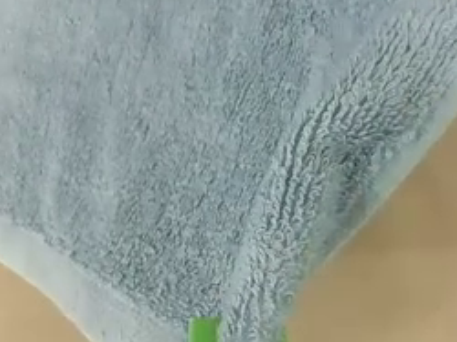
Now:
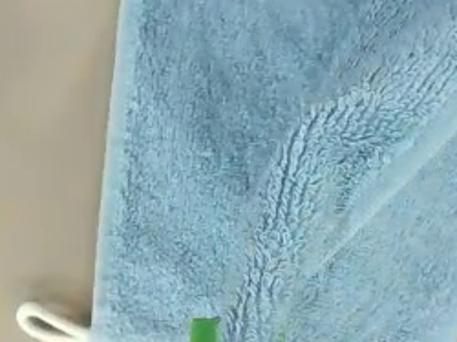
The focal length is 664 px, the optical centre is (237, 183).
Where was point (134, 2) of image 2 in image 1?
out of view
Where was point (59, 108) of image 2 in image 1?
out of view
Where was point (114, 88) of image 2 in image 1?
out of view
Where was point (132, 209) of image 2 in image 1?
out of view
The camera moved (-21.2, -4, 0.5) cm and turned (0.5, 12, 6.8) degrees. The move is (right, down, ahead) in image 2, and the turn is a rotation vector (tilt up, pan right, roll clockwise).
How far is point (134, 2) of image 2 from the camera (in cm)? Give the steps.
Same point in image 1: out of view, so can't triangulate
Depth by eye ≈ 22.9 cm
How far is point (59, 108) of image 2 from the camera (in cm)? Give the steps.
Same point in image 1: out of view, so can't triangulate
Depth by eye ≈ 24.0 cm
